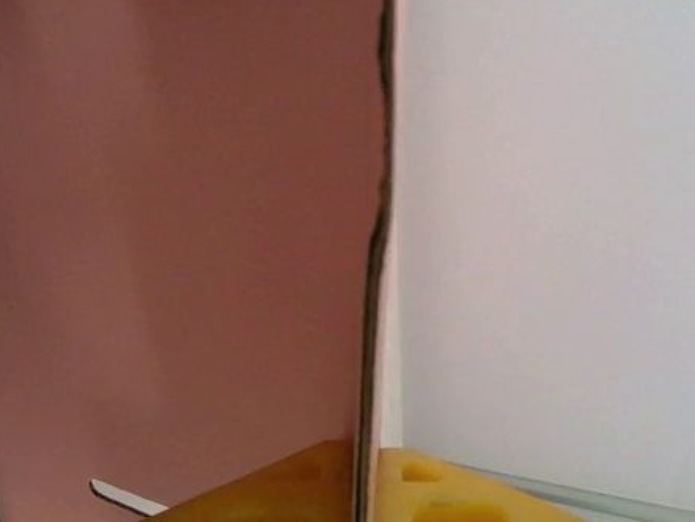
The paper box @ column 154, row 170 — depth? About 10.6 cm
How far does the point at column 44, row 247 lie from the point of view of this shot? About 11.1 cm
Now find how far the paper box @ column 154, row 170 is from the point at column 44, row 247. About 2.6 cm
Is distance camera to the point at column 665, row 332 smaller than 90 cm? Yes
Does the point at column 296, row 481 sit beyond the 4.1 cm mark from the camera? Yes
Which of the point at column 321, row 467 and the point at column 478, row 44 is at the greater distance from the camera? The point at column 478, row 44
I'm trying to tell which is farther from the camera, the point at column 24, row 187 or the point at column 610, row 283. The point at column 610, row 283
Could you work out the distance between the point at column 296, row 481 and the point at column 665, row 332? About 49.2 cm
